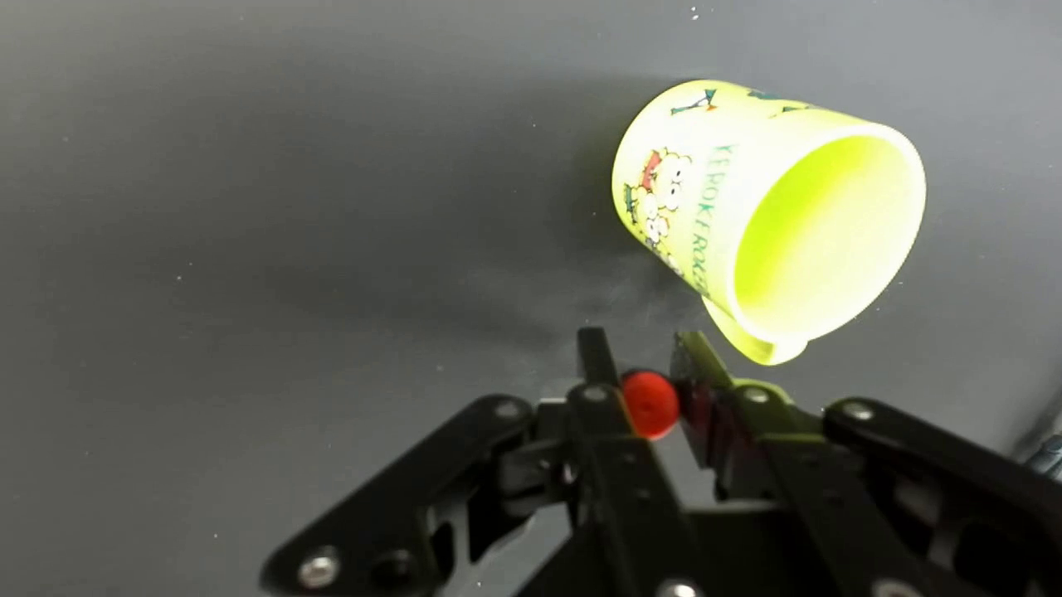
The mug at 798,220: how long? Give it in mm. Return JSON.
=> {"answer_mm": 125}
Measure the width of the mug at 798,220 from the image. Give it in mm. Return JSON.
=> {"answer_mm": 85}
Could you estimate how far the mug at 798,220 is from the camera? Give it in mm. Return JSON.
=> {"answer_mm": 287}
